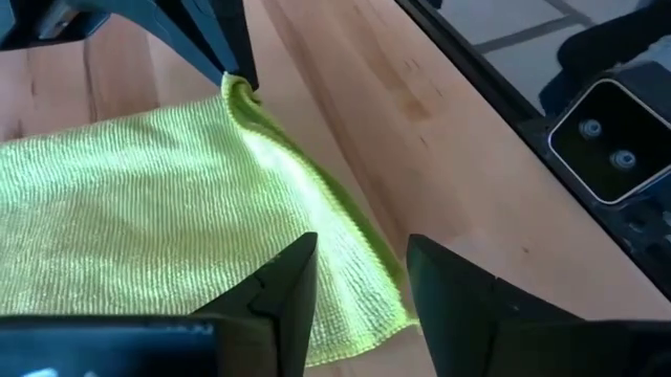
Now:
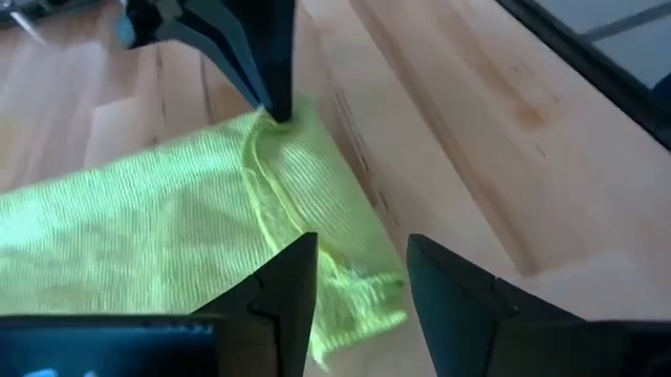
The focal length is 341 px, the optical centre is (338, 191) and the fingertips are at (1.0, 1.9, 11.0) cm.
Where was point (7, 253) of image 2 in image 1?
out of view
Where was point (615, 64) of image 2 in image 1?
[499, 74]
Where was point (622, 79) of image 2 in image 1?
[501, 86]
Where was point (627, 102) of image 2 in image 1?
[502, 105]
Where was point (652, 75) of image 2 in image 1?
[529, 87]
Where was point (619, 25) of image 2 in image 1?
[503, 41]
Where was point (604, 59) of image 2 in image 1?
[490, 68]
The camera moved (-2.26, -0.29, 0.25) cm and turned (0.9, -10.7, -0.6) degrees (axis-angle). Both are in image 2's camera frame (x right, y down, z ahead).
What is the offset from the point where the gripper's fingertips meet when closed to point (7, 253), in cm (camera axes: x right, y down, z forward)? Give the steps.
Match in image 1: out of view, so can't triangulate
Depth by eye ≈ 18.4 cm
Right of the camera ≈ -18.1 cm
Down from the camera ≈ 3.4 cm
From the fingertips = (right, down, depth) - fingertips = (-18.1, 3.4, 18.4) - (1.0, 1.9, 11.0) = (-19.1, 1.5, 7.4) cm
Between the fingers? no
